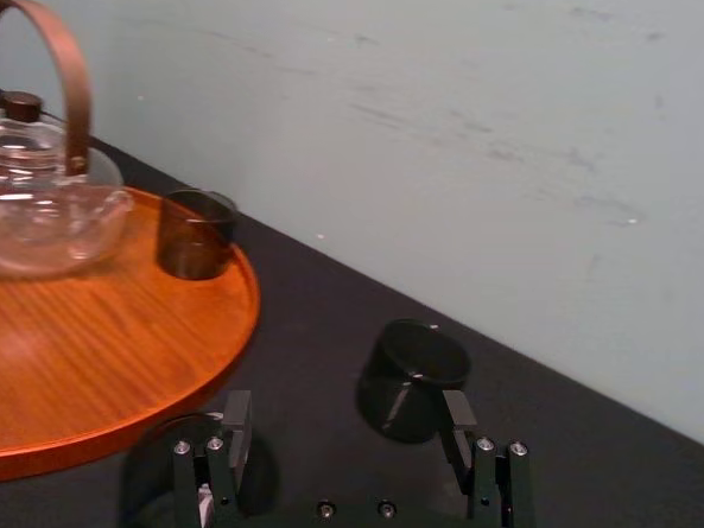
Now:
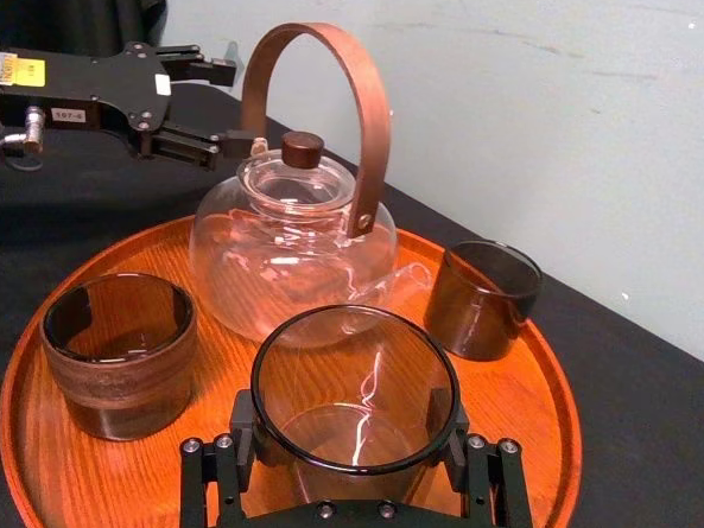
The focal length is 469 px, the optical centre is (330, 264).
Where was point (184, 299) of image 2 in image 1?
out of view
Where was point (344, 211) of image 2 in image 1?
[60, 154]
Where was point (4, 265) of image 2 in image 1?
out of view
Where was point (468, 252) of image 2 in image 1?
[181, 198]
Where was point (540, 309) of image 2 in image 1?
[257, 247]
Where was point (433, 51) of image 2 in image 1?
[167, 45]
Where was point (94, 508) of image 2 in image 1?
out of view
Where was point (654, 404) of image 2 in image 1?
[324, 298]
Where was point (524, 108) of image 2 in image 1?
[239, 94]
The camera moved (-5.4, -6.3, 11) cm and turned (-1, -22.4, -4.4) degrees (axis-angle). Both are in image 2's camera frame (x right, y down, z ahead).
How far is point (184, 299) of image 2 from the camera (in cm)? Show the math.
In image 1: out of view, so can't triangulate
Depth by eye ≈ 24.6 cm
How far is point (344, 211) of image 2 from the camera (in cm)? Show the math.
In image 1: (60, 154)
Lens distortion: small
With the camera's turn undone = (60, 154) rotated by (1, 22.4, 4.4) degrees = (275, 148)
Disparity in x = 275 - 344 = -69 px
Pixels from centre = 275 - 330 = -55 px
Depth = (focal length · move right - pixels from centre · move ahead) / disparity = (469 · (-5.4) - (-55) · 11) / (-69) = (-2532.6 - (-605)) / (-69) = -1927.6 / (-69) = 27.9 cm
